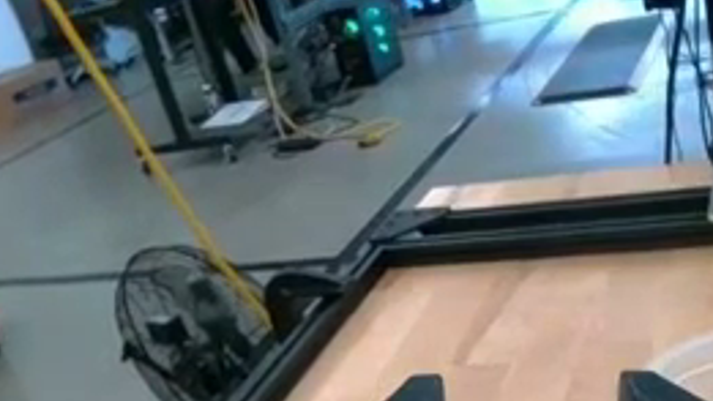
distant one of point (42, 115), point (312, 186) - Point (42, 115).
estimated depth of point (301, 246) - 3.2 m.
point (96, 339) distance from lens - 3.0 m.
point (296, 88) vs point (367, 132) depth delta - 0.7 m.
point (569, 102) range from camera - 3.9 m.
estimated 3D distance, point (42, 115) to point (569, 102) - 4.3 m.
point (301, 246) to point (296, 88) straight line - 2.0 m.
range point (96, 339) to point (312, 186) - 1.2 m.
